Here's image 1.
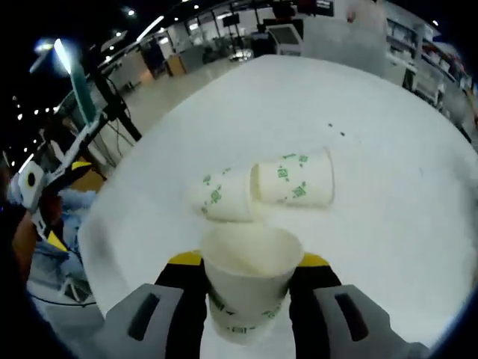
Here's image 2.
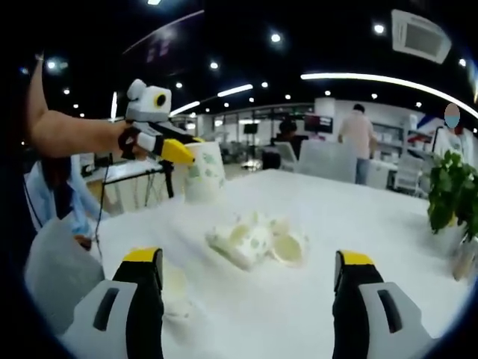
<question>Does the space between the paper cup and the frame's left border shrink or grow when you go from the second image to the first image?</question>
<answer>grow</answer>
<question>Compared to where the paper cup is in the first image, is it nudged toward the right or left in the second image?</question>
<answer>left</answer>
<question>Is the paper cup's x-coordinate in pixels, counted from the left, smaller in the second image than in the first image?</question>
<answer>yes</answer>
